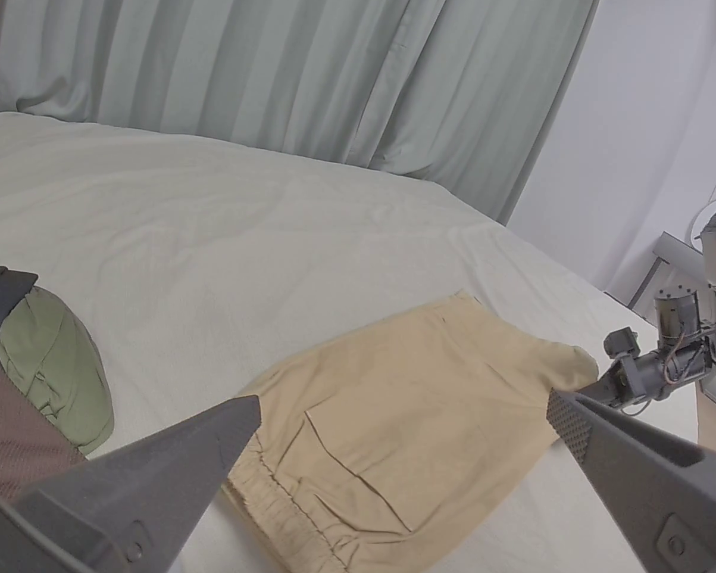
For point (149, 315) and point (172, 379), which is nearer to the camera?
point (172, 379)

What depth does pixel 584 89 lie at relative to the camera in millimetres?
1472

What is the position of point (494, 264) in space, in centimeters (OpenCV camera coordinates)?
(36.7, -5.5, 78.4)

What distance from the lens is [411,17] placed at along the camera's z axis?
37.45 inches

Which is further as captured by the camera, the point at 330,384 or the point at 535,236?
the point at 535,236

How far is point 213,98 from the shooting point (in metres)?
0.91

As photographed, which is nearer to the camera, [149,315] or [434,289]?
[149,315]

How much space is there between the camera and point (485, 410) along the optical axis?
1.029 ft

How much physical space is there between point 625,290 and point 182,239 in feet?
8.62

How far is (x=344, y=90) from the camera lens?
3.669 ft

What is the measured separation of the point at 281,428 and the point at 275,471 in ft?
0.13

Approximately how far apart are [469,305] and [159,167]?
2.381ft

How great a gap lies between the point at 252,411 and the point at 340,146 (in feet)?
4.39

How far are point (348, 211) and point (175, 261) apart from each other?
1.559ft

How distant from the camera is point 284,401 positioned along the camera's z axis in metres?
0.28

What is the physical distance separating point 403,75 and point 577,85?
1.42 m

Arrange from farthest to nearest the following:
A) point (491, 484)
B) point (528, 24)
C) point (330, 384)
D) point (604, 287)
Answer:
point (604, 287) → point (528, 24) → point (330, 384) → point (491, 484)

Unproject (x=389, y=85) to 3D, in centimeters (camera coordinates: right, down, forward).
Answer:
(11.6, -83.6, 112.4)

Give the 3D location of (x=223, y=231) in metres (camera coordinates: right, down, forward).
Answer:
(-0.225, -0.086, 0.493)

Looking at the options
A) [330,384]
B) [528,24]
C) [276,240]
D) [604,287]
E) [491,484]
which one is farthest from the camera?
[604,287]

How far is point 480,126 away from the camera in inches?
57.99

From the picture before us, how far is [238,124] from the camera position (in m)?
1.00

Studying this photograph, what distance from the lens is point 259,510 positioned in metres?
0.19
